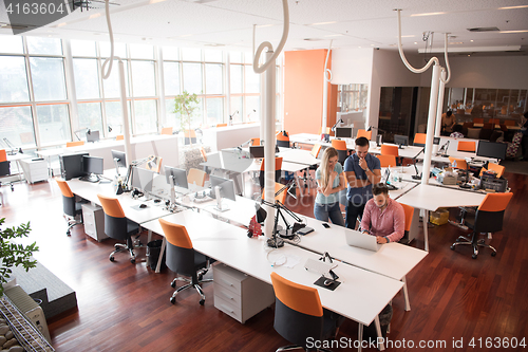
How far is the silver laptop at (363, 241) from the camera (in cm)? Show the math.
Edge pixels: (345, 236), (380, 245)
True span ≈ 37.9 cm
Apparent span = √((380 - 345)² + (245 - 236)²) = 36 px
Focal length ≈ 360 px
Depth = focal length · true span / apparent span = 360 · 37.9 / 36 = 379.0 cm
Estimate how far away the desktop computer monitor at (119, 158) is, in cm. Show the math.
Edge pixels: (118, 150), (118, 166)
True span ≈ 29.2 cm
Apparent span = 166 - 150 = 16 px
Depth = focal length · true span / apparent span = 360 · 29.2 / 16 = 657.0 cm
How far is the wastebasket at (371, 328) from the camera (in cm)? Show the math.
Edge pixels: (363, 339), (392, 311)
True span ≈ 38.1 cm
Apparent span = √((392 - 363)² + (339 - 311)²) = 40 px
Depth = focal length · true span / apparent span = 360 · 38.1 / 40 = 342.9 cm
